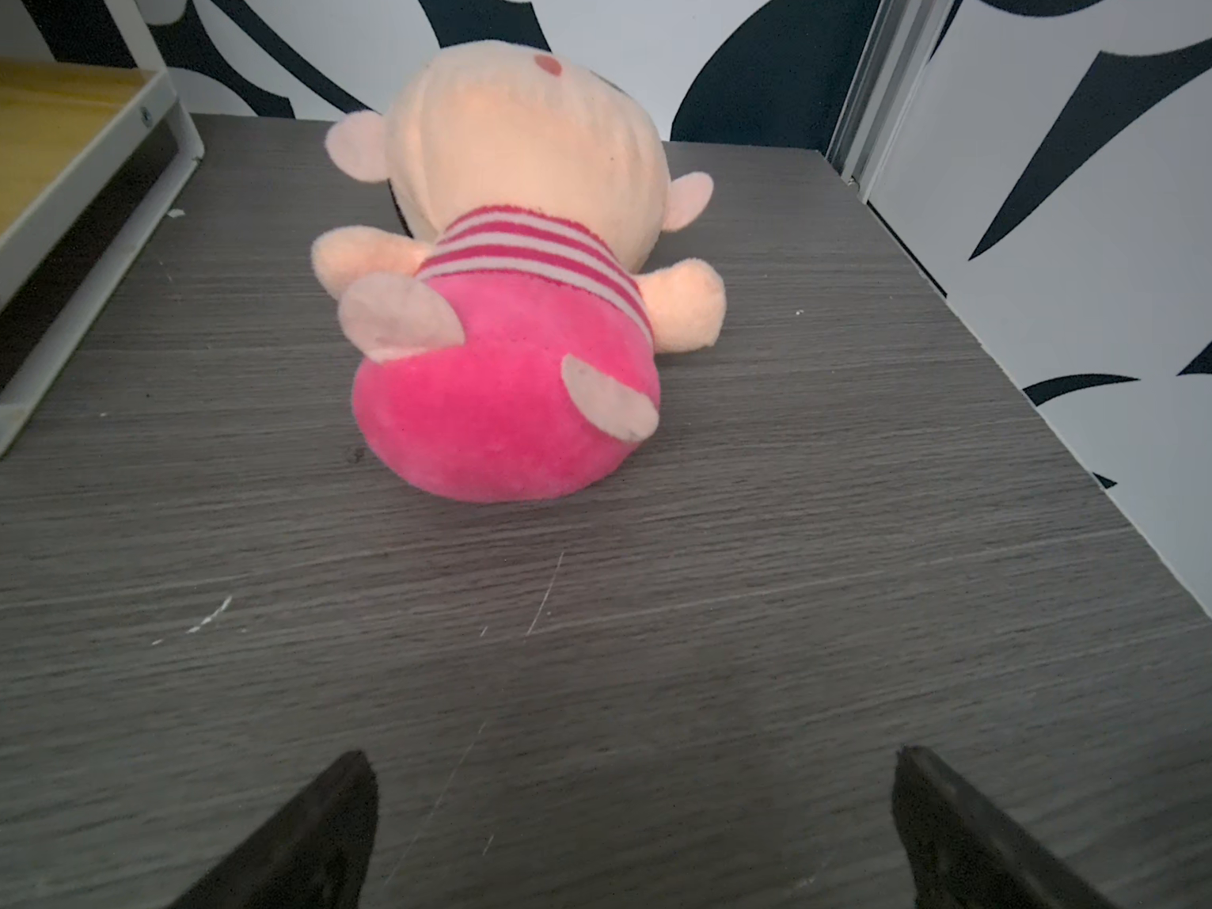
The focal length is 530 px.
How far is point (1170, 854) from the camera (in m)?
0.148
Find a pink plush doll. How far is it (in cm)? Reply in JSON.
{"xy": [503, 319], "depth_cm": 14.1}
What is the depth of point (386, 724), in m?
0.140
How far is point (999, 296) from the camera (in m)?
0.352
